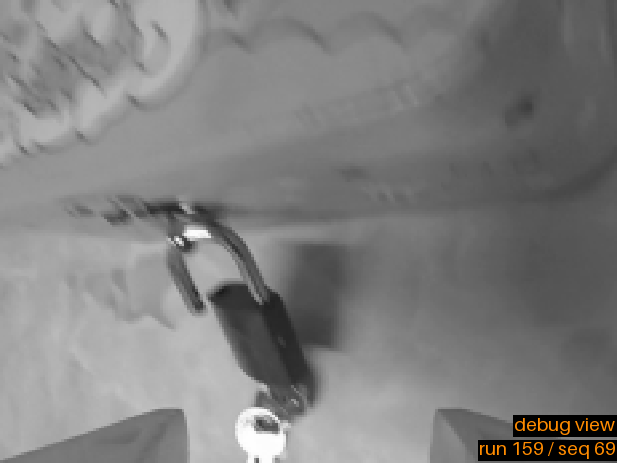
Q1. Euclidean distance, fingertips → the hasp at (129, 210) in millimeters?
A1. about 56 mm

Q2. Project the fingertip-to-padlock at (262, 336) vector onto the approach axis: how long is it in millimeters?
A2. about 39 mm

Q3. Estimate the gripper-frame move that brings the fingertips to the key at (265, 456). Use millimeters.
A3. 13 mm left, then 56 mm down, then 45 mm forward

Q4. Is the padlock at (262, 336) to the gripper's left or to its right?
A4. left

